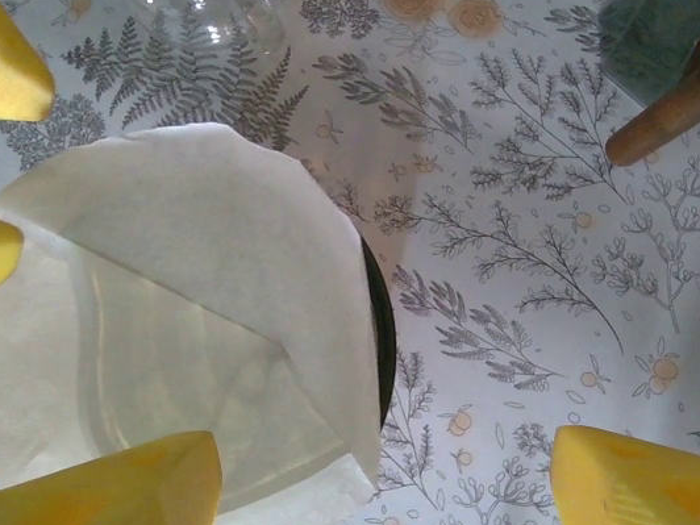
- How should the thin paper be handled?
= Gently, without tearing or crushing it
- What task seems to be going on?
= Possibly preparing to brew coffee
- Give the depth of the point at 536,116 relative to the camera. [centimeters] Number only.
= 29.5
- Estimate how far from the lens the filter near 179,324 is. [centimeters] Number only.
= 14.2
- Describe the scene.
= A large piece of folded, whitish paper sits over a dark, round-edged object on a white surface printed with ferns, leafy sprigs and small orange fruits. Something clear and shiny is at the top, and a wooden handle reaches in from the right. Yellow gripper fingers show along the left and bottom edges.
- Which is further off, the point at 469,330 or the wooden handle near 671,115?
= point at 469,330
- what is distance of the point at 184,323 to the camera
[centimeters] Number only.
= 14.2
